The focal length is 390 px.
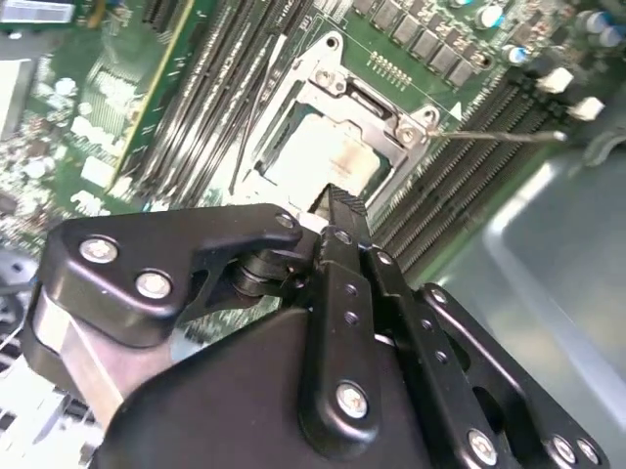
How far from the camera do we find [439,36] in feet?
0.553

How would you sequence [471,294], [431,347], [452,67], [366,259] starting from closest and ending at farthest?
[431,347]
[366,259]
[452,67]
[471,294]

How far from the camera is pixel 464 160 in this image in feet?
0.638

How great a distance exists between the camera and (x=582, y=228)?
0.532 feet

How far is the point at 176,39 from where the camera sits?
0.464 feet

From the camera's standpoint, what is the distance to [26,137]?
0.192 metres

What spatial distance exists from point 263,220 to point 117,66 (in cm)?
12.4

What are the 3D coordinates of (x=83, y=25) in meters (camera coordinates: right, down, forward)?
(-0.092, -0.083, 0.155)

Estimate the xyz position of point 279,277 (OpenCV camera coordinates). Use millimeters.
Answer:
(-10, 14, 116)

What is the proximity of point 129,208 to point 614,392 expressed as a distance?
0.223 meters

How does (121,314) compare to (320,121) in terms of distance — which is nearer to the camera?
(121,314)

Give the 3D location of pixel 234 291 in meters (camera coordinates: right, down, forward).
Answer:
(-0.022, 0.017, 0.113)

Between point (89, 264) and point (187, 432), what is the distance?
0.033 metres

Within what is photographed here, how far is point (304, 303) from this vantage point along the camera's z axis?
0.331 ft

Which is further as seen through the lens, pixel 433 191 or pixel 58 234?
pixel 433 191

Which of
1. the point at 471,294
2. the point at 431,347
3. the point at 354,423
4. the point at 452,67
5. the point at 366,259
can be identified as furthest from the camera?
the point at 471,294

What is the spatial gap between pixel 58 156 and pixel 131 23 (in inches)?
3.11

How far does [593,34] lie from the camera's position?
0.546ft

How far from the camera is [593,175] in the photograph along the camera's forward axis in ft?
0.563

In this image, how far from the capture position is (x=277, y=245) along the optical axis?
0.110 m

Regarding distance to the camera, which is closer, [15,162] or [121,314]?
[121,314]

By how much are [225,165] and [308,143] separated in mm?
44

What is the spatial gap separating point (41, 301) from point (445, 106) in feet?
0.576
